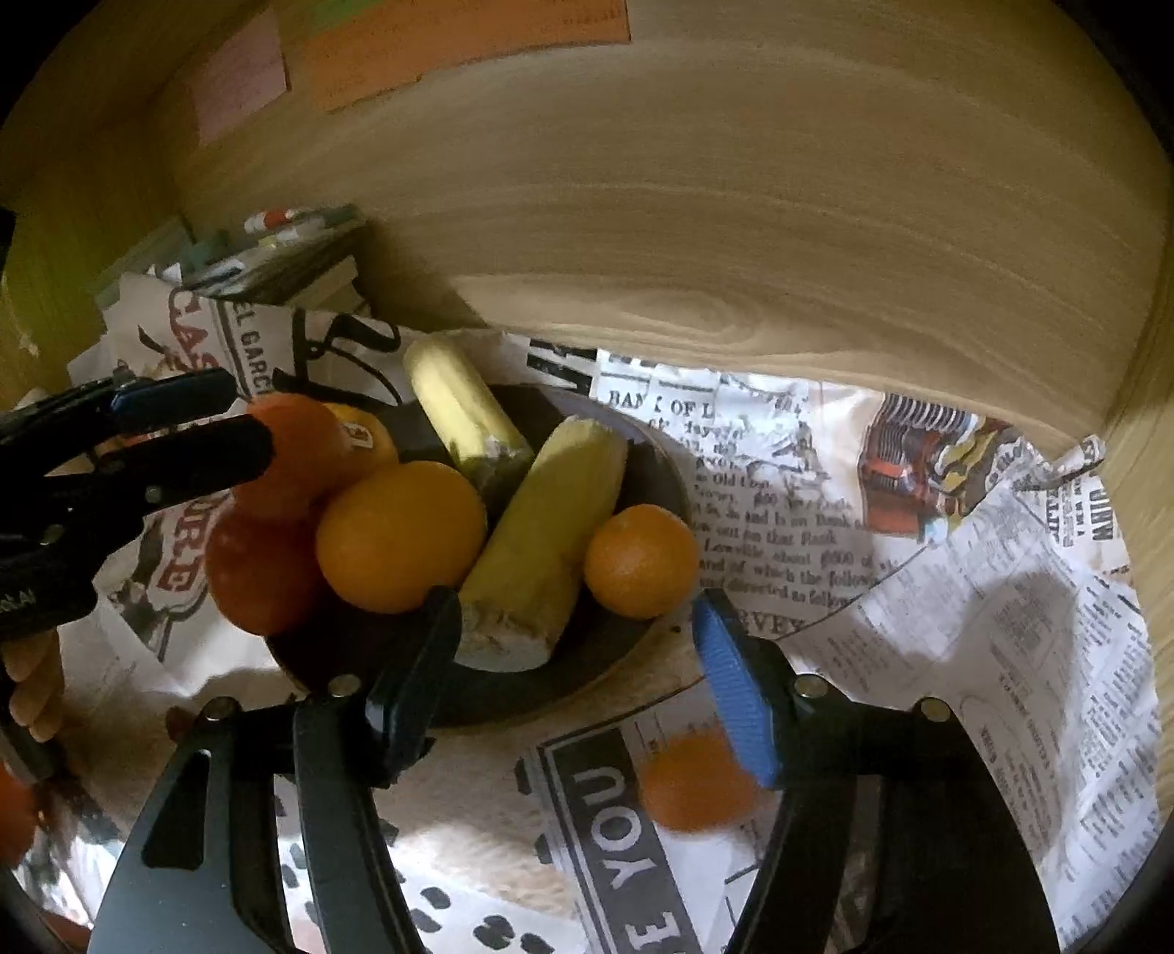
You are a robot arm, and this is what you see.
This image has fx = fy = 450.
narrower than 80 mm, the orange @ 642,558? Reply YES or NO.

YES

What's the camera depth reading for the dark plate, in millimeters? Digits only.

148

